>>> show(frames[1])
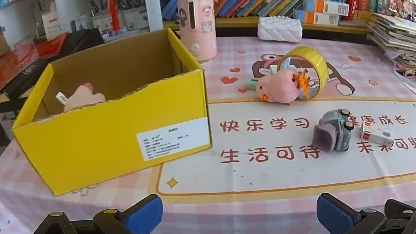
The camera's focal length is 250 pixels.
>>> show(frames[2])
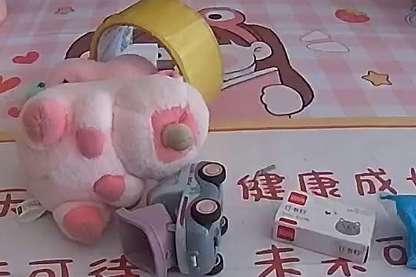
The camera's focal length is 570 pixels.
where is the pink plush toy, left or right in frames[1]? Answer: right
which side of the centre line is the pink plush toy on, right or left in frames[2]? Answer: left
